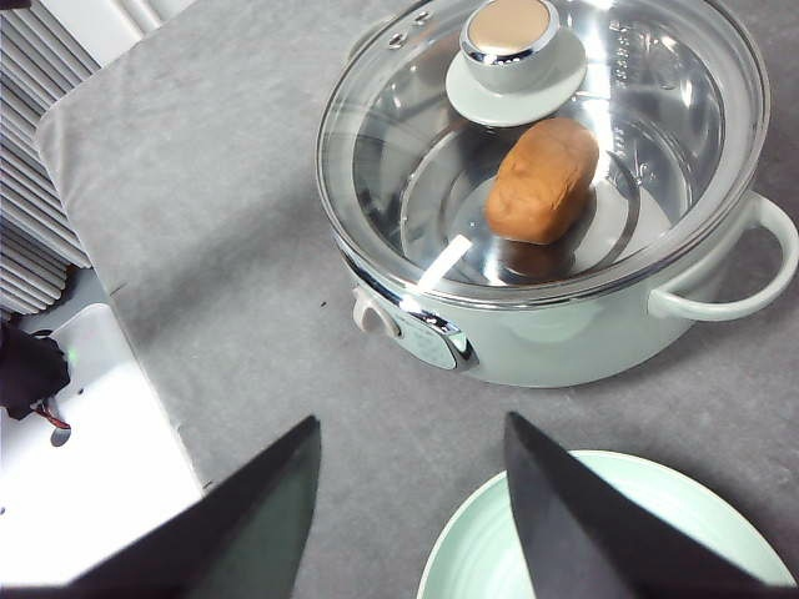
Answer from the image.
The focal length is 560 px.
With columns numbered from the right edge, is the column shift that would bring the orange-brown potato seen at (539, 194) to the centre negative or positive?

Positive.

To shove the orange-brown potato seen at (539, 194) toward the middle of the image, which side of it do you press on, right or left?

Right.

